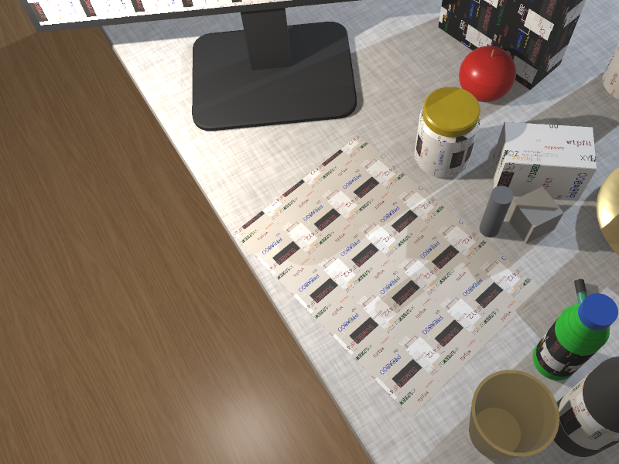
[request] please estimate depth for the block at <534, 214>
A: 1.355 metres
B: 0.738 metres
C: 2.488 metres
D: 4.570 metres
[reply] B: 0.738 metres
[request] Where along the depth axis is the bottle at <575, 336>, counting from the camera?
A: 0.295 metres
B: 0.146 metres
C: 0.595 metres
[reply] C: 0.595 metres
[request] distance camera the point at <32, 60>
A: 1.796 metres
B: 0.993 metres
[reply] A: 1.796 metres
[request] distance camera the monitor at <227, 63>
A: 0.909 metres
B: 0.547 metres
[reply] A: 0.909 metres
[request] I need to know if the cup at <512, 415> is closer than 1.6 metres to the camera.
A: No
B: Yes
[reply] B: Yes
